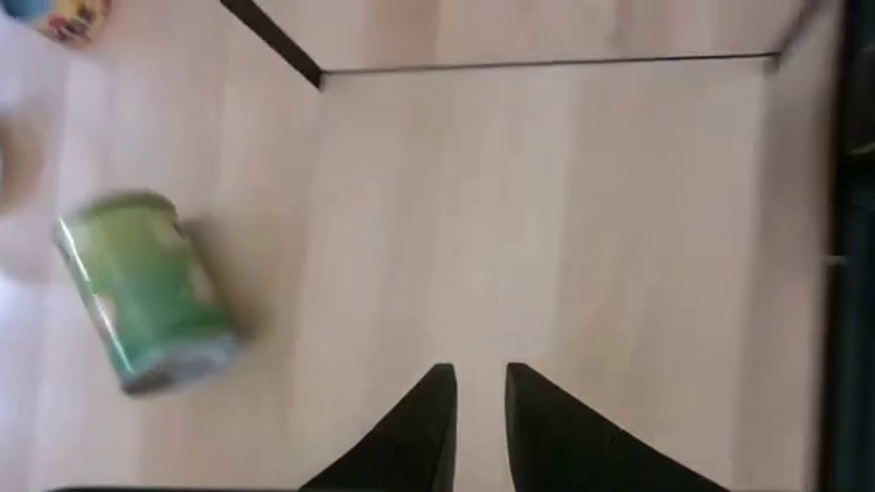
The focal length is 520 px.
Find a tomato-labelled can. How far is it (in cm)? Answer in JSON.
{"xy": [71, 31], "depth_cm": 35.7}
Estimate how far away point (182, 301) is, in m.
0.272
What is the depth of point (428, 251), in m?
0.239
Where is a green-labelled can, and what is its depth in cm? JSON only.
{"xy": [160, 318], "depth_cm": 26.6}
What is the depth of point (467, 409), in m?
0.231
